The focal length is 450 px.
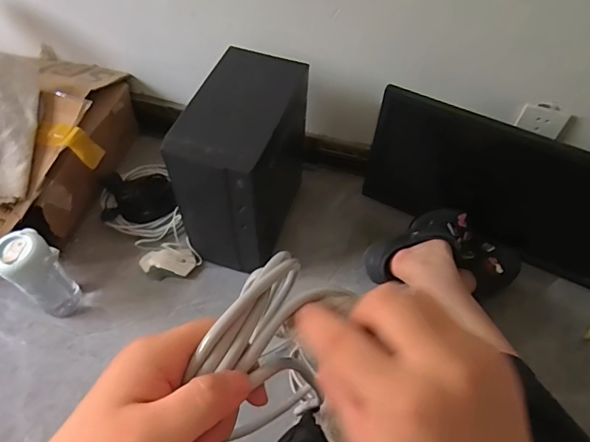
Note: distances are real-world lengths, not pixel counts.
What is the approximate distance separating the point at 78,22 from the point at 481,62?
0.897 metres

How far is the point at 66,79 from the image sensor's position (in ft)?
3.352

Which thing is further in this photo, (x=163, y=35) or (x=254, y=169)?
(x=163, y=35)

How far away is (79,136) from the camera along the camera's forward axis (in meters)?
0.893

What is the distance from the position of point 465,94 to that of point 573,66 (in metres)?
0.207

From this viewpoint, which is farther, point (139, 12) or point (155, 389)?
point (139, 12)

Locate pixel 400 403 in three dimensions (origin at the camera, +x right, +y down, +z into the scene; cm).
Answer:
(3.9, 6.8, 16.9)

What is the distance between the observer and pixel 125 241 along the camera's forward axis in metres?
1.009

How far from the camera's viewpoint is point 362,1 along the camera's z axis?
3.213 ft

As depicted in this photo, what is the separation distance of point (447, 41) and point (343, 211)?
0.434m

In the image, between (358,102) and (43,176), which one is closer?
(43,176)

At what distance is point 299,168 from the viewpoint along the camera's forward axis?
107.0cm

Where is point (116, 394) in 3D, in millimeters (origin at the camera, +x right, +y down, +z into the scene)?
(-77, 75, 194)

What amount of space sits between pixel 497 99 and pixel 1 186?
0.972m

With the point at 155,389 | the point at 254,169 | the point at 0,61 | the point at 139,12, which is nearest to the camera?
the point at 155,389

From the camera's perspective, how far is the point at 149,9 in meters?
0.964

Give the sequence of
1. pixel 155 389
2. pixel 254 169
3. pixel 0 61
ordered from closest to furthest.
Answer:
pixel 155 389
pixel 254 169
pixel 0 61

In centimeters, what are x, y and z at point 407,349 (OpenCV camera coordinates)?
(4.6, 5.3, 18.5)

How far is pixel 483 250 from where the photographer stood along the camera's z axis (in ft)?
3.034

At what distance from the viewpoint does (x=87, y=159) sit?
2.981ft

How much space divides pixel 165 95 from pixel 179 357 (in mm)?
1000

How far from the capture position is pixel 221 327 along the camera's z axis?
217 mm

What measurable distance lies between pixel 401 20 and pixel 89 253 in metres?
0.845
